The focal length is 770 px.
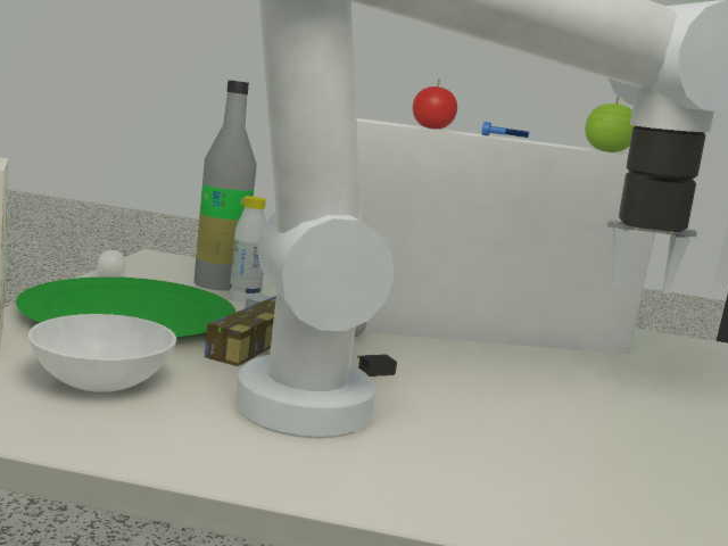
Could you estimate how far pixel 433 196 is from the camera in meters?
0.993

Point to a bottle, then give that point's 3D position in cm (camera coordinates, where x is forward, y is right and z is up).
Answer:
[247, 251], at (106.2, -16.1, 2.9)

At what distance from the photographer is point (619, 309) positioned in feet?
3.518

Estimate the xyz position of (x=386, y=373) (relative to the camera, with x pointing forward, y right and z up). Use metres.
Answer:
(0.867, 0.025, -0.113)

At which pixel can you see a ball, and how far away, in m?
(112,263), 1.096 m

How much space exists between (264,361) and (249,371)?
1.37 inches

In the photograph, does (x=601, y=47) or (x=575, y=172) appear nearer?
(x=601, y=47)

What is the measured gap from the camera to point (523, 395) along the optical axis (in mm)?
869

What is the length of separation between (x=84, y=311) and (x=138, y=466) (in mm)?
395

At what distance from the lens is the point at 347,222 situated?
2.141 feet

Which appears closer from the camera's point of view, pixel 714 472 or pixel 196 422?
pixel 196 422

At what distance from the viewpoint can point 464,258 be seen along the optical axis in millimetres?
1020

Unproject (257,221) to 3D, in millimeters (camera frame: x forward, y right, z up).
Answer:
(1060, -147, 71)

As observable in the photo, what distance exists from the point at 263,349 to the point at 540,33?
45.2 cm

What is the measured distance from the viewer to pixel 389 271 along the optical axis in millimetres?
677

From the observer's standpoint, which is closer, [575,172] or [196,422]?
[196,422]

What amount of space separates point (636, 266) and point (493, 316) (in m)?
0.210

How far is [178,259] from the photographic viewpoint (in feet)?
4.201

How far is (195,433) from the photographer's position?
0.661 metres
